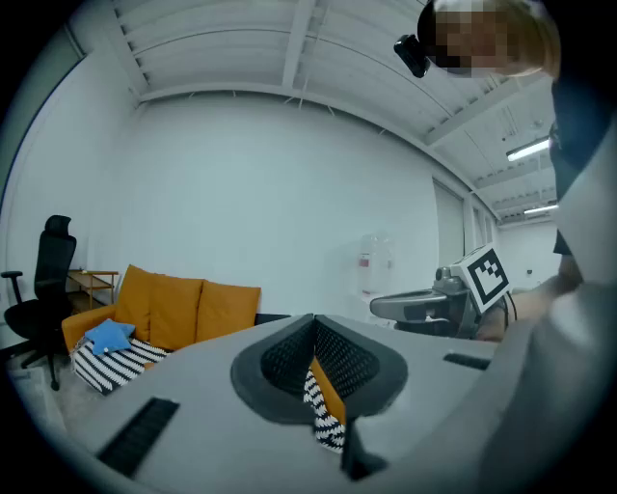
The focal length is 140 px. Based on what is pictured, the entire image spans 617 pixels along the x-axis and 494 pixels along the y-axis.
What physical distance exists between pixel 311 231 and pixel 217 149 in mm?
1086

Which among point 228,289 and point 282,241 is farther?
point 282,241

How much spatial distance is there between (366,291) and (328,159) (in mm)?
1178

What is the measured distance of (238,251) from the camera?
982 mm

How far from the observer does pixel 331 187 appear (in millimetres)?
1206

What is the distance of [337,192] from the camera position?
1.216 meters

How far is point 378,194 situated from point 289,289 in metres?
1.204

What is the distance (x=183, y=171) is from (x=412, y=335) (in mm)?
1545

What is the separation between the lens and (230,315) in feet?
2.576

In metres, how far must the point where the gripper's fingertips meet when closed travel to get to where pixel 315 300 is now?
1.046

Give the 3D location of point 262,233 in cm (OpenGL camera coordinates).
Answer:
(-34.5, 7.1, -103.7)

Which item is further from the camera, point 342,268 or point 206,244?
point 342,268

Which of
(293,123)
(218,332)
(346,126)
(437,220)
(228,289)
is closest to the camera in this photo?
(218,332)

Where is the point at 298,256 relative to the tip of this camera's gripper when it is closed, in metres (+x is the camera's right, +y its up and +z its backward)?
(-0.095, -0.040, -0.974)

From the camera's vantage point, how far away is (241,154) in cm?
104.6

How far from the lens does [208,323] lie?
72.4cm

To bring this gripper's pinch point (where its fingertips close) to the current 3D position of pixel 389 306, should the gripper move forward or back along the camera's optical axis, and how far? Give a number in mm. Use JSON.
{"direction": "forward", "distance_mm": 58}

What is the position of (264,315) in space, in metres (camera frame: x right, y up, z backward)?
(-0.325, -0.513, -0.962)

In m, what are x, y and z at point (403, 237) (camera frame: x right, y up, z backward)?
(0.963, 0.060, -1.357)

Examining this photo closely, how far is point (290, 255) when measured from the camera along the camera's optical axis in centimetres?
107.1

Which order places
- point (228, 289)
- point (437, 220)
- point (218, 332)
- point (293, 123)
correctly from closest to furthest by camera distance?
point (218, 332) → point (228, 289) → point (293, 123) → point (437, 220)

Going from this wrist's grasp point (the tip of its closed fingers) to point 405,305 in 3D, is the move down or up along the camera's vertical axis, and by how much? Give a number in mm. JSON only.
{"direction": "down", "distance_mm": 25}

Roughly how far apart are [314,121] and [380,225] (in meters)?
1.254

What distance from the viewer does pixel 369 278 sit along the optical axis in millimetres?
993

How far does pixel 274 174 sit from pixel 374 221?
0.973 m

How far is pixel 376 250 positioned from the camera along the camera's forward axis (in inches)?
39.74

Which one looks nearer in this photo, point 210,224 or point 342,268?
point 210,224
